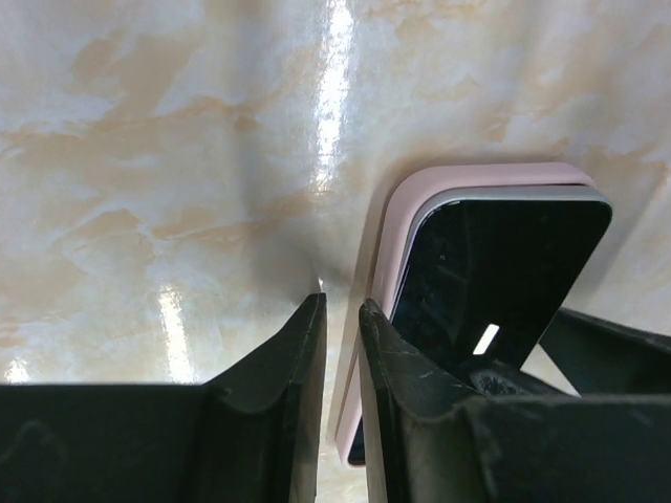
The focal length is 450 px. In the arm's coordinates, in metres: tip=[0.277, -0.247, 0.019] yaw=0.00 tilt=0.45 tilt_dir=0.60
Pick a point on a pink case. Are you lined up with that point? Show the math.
Pink case: pixel (388, 243)
Where the gripper would land: (332, 298)
Gap right in the picture: about 0.015 m
Gap up in the picture: about 0.025 m
Picture right, in the arm's axes = (cos(yaw), sin(yaw)) = (cos(0.00), sin(0.00)) = (1.000, 0.000)
Picture up, in the arm's axes = (-sin(yaw), cos(yaw)) = (0.000, 1.000)
Move = gap right * picture right + gap up * picture up = 0.015 * (1.000, 0.000) + 0.025 * (0.000, 1.000) = (0.015, 0.025) m
Target = tip + move = (0.277, -0.247) + (0.015, 0.025) = (0.292, -0.222) m
Length of the move = sqrt(0.015^2 + 0.025^2) = 0.029 m
Lined up (within 0.02 m)? 0.029 >= 0.02, so no
